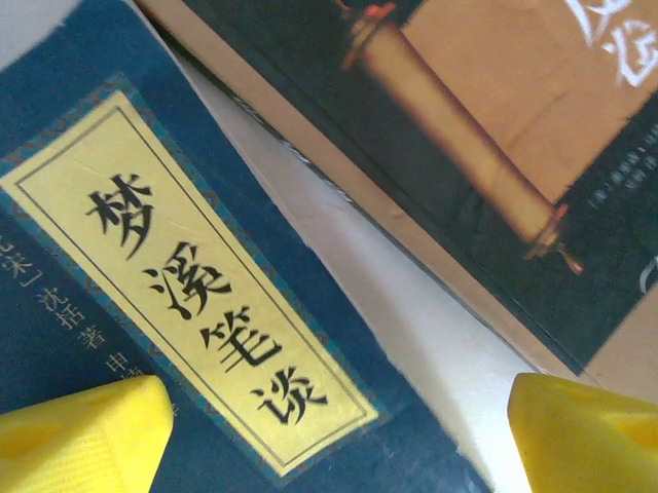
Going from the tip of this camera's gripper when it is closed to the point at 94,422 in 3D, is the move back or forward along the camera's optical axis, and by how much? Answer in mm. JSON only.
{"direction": "back", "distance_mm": 24}

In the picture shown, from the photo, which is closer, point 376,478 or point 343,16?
point 343,16

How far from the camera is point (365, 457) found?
0.359 feet

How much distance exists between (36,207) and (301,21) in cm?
6.7

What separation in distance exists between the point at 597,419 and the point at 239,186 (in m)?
0.08

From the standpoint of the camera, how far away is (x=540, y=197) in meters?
0.10

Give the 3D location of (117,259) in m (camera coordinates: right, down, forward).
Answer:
(-0.046, 0.003, 0.087)

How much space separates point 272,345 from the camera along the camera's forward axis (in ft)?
0.32

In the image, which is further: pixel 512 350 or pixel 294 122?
pixel 512 350

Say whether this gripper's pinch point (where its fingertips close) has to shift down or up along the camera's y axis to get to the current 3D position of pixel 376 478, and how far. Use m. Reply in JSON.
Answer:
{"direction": "down", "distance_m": 0.030}

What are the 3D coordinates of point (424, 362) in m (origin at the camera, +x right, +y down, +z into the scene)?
(0.027, 0.034, 0.116)

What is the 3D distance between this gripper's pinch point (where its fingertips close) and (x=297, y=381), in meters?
0.01

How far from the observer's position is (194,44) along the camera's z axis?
8.2 cm

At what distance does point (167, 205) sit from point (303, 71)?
4.1 centimetres

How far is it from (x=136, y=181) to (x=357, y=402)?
7.6 centimetres

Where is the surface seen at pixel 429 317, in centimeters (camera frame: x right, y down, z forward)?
(2.8, 2.1, 11.4)

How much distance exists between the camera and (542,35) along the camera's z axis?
0.09 meters

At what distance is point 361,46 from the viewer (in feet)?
0.29

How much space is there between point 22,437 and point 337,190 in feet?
0.25

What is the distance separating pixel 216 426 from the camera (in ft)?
0.33

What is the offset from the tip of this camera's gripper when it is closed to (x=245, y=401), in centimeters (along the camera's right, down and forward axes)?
(-2.3, 0.4, 0.6)

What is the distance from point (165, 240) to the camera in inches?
3.49

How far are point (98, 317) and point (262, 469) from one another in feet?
0.18

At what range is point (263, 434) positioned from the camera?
102 millimetres
